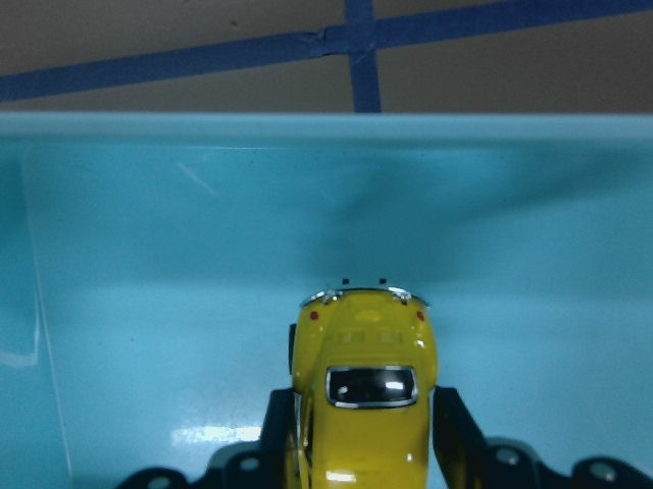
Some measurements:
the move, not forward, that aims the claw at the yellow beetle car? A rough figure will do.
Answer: Left 0 cm and up 3 cm
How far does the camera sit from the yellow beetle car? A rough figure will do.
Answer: Around 14 cm
